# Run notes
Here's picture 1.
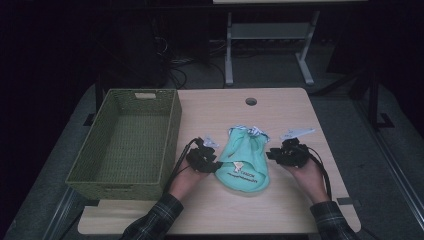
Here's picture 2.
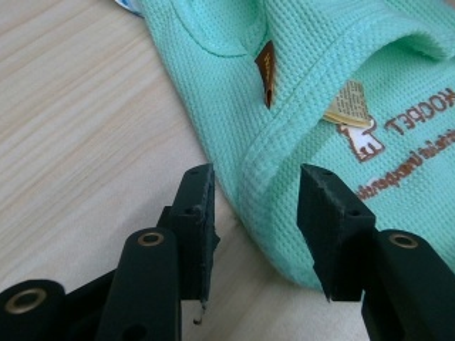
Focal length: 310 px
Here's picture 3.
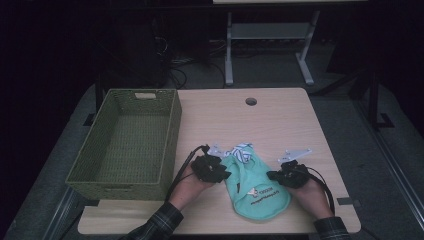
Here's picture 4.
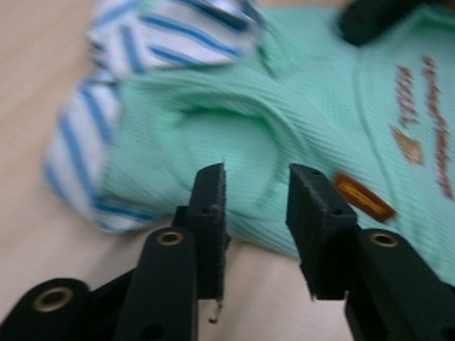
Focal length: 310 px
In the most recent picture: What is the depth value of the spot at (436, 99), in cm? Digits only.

19

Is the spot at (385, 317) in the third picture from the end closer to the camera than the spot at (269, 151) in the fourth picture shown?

yes

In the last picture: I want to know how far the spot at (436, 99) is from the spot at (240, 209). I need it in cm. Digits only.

15

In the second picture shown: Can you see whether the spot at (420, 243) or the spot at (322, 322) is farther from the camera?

spot at (322, 322)

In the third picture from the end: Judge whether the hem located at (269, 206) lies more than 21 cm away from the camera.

no

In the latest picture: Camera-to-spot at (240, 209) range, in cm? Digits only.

13

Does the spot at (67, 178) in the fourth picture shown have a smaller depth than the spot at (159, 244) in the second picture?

no

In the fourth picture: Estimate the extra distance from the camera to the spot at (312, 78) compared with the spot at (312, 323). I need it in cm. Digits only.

4

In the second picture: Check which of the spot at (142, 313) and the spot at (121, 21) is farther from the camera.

spot at (121, 21)

